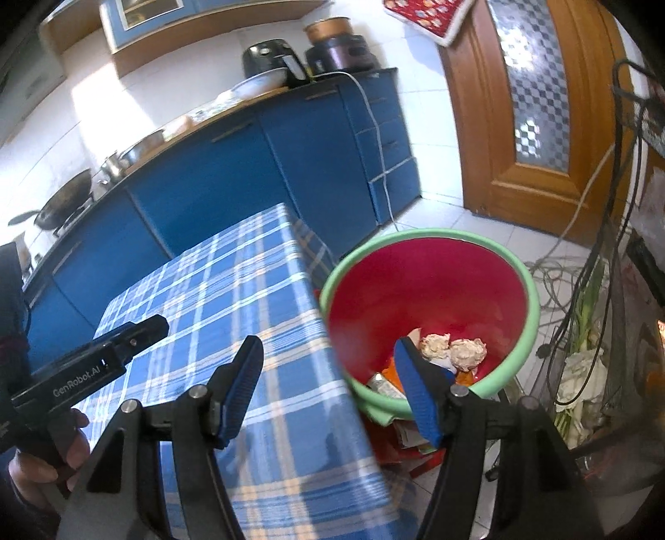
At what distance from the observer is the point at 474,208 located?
1.117 m

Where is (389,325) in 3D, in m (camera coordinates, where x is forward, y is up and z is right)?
(0.414, -0.086, 0.100)

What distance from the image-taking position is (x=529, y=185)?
80.8 centimetres

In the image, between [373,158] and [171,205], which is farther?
[373,158]

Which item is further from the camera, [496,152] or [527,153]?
[496,152]

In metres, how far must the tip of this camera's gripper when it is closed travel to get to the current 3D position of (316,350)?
0.095

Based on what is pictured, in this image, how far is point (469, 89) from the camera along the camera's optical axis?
28.13 inches

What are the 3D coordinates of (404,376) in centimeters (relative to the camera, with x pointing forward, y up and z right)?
(10.0, -4.4, 3.2)

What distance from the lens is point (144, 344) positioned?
135 millimetres

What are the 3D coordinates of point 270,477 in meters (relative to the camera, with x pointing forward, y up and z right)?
(0.141, -0.151, -0.044)

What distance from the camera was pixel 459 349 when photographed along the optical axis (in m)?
0.369

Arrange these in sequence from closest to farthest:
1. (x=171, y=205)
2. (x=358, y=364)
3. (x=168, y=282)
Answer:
(x=358, y=364)
(x=168, y=282)
(x=171, y=205)

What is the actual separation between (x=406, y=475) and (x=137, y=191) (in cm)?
86.9

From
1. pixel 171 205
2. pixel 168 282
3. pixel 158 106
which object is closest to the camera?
pixel 168 282

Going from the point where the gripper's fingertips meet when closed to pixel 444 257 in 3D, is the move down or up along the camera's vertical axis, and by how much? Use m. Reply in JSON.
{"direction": "up", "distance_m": 0.061}

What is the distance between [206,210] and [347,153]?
614 mm

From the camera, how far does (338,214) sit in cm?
107.1

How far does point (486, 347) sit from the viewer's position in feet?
1.162

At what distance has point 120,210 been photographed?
53.4 cm

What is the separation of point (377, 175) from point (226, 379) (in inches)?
47.14

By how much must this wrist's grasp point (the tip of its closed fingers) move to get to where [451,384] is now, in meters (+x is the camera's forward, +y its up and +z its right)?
(-0.052, -0.002, 0.042)

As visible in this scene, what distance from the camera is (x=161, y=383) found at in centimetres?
24.4

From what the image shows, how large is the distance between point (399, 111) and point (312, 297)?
1.229 metres

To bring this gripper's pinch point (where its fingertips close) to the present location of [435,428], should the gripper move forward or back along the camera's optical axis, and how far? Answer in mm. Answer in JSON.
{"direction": "back", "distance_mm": 66}

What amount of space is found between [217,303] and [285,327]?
0.132 metres

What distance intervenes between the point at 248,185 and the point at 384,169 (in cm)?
68.6

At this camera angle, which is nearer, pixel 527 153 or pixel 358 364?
pixel 358 364
